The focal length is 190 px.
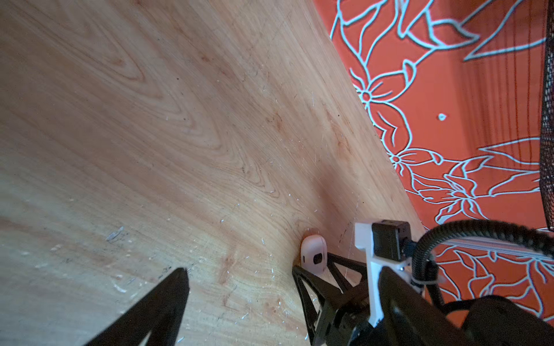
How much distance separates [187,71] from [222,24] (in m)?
0.079

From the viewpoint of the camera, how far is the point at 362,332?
0.190 metres

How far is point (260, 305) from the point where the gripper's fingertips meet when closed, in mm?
174

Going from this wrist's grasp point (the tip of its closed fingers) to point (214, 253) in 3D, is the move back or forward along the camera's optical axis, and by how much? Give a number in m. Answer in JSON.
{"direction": "forward", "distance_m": 0.107}

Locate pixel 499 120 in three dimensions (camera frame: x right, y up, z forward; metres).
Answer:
(0.463, 0.091, 0.411)

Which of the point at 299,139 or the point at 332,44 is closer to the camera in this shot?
the point at 299,139

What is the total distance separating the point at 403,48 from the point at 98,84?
0.480m

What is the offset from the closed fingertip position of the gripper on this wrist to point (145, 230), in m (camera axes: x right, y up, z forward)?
(-0.114, 0.000, 0.069)

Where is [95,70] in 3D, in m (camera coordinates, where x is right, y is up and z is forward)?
(-0.145, 0.069, 0.151)

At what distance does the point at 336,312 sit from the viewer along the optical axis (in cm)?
18.8

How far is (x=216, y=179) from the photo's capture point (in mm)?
209

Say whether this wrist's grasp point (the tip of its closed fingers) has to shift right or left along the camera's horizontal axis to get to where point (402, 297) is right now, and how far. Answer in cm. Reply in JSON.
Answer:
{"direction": "right", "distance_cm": 4.9}

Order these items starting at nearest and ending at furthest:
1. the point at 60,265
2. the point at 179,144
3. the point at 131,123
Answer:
the point at 60,265
the point at 131,123
the point at 179,144

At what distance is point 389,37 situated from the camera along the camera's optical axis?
384mm

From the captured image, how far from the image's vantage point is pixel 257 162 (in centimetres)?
24.7

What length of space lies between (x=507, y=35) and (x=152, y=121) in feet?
1.739

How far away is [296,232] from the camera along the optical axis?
28.3 cm

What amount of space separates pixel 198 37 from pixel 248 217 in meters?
0.195

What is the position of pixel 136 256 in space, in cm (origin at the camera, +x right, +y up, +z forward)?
(-11.8, -6.8, 15.8)

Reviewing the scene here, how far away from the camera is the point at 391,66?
42.1 cm

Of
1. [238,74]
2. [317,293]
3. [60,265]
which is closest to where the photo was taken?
[60,265]

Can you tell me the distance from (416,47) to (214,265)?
489 mm

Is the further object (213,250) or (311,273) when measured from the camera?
(311,273)

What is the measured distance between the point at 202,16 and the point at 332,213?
12.79 inches

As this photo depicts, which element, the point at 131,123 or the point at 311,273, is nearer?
the point at 131,123

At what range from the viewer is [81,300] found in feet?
0.444

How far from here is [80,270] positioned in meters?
0.136
